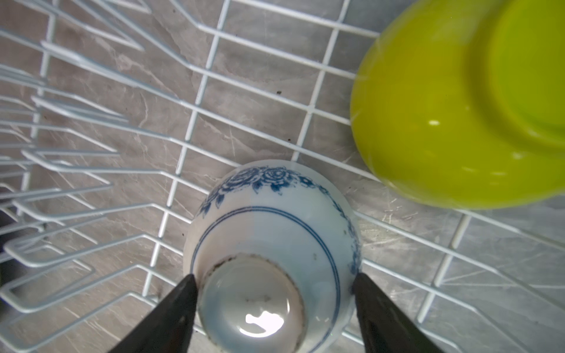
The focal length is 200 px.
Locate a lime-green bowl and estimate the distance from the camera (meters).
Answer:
[443,116], 0.074 meters

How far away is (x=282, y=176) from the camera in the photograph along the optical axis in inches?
3.75

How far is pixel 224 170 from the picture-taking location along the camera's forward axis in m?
0.170

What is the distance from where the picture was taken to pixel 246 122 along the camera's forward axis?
0.164m

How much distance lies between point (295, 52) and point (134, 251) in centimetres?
22.4

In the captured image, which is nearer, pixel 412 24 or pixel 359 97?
pixel 412 24

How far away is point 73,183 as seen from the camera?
0.200m

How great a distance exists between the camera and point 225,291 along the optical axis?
76mm

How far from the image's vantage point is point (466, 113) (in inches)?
2.72

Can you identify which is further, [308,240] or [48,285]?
[48,285]

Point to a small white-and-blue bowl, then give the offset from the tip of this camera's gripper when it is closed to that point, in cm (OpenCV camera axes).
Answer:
[268, 219], offset (-0.2, -3.2, -1.3)

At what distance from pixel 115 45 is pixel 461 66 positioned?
249 millimetres

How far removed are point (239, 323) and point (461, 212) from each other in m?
0.155

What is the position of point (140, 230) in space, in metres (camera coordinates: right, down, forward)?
(-0.128, 0.053, 0.189)

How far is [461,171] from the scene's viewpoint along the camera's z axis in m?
0.080

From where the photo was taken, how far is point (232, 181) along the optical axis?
9.9cm

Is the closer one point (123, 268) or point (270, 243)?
point (270, 243)

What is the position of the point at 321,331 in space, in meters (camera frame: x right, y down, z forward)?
(0.019, 0.062, 0.082)

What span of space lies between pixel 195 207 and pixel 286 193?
119 millimetres
